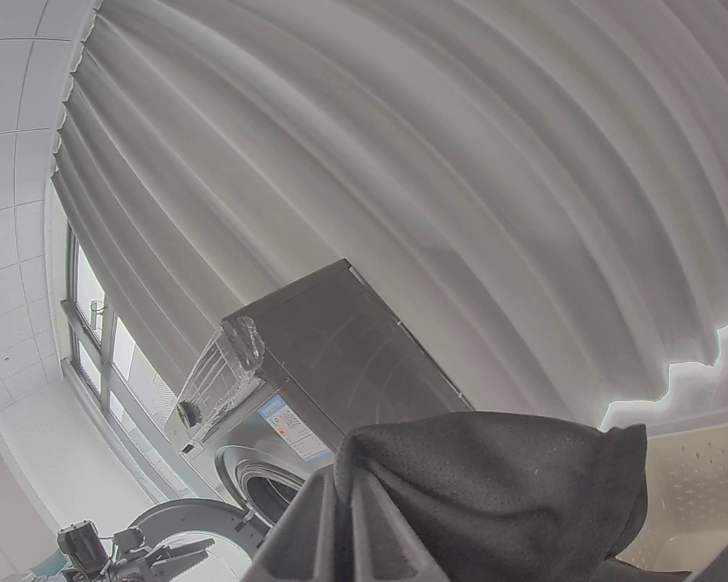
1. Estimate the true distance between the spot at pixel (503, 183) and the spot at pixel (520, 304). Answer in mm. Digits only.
274
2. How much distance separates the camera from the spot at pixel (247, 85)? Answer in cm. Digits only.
70.7
